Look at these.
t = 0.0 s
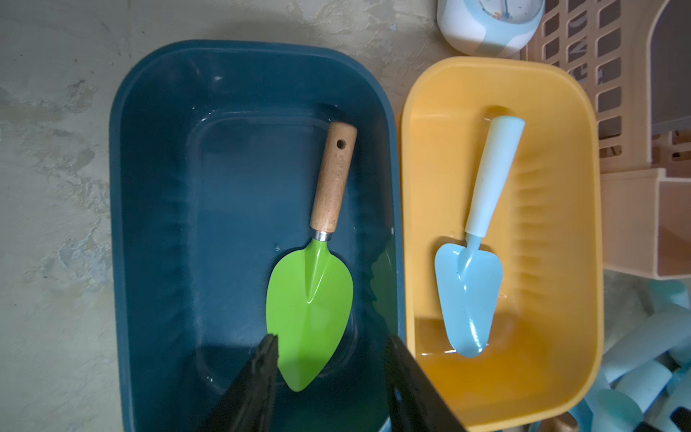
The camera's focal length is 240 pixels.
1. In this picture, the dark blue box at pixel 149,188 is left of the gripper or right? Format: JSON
{"answer": "left"}
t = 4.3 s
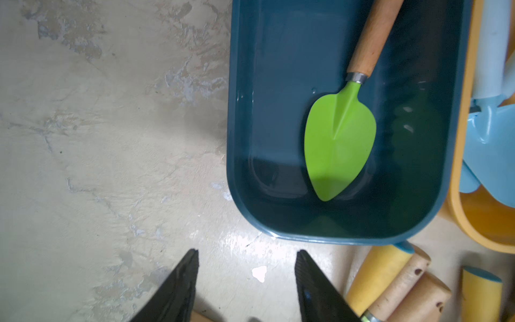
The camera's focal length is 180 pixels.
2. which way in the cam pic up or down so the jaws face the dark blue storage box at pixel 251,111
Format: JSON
{"answer": "up"}
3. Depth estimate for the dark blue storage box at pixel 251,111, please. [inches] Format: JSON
{"answer_in": 7.4}
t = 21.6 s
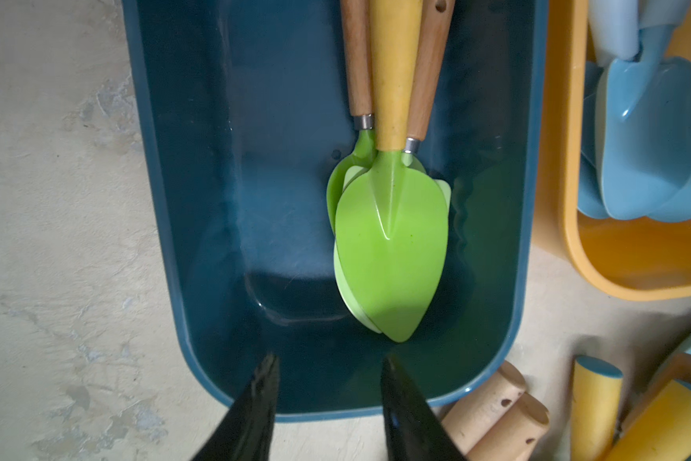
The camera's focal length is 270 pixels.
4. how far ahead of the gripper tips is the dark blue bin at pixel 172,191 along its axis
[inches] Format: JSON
{"answer_in": 1.7}
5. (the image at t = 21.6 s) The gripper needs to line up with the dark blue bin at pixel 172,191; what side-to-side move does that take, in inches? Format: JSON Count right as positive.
{"right_in": -2.8}
